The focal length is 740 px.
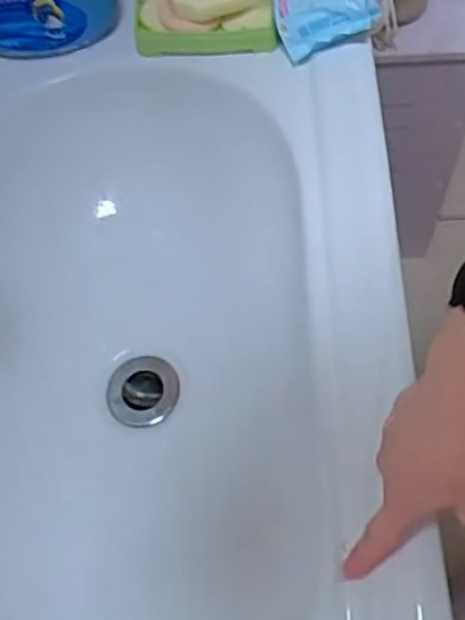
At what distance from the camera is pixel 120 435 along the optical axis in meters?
0.642

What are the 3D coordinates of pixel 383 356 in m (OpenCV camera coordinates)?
(0.132, 0.040, 0.651)

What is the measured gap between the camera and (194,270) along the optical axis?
68.2 cm

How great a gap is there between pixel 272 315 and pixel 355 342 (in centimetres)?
7.7

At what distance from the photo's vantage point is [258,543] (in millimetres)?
607

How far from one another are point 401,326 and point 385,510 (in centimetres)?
24.4

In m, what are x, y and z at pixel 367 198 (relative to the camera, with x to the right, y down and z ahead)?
(0.121, -0.100, 0.652)

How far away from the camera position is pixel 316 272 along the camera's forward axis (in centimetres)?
67.3

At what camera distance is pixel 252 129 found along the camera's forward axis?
2.170ft

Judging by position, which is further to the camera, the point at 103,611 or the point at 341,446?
the point at 341,446

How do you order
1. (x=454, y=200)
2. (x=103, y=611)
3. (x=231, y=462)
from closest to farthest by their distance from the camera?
(x=103, y=611)
(x=231, y=462)
(x=454, y=200)

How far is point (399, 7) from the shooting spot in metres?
0.802

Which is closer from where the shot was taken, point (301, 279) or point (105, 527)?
point (105, 527)

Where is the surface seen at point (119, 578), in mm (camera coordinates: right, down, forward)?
(-81, 192, 587)

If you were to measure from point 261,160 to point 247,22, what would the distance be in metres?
0.124

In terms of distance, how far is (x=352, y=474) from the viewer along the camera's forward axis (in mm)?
630

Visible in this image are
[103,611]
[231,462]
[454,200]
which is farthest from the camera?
[454,200]

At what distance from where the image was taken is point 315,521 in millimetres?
613

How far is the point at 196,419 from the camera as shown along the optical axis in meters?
0.653

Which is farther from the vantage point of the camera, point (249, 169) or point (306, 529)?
point (249, 169)

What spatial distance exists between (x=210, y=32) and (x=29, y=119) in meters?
0.180

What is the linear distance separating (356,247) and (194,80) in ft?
0.693

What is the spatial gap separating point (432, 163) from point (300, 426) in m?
0.540
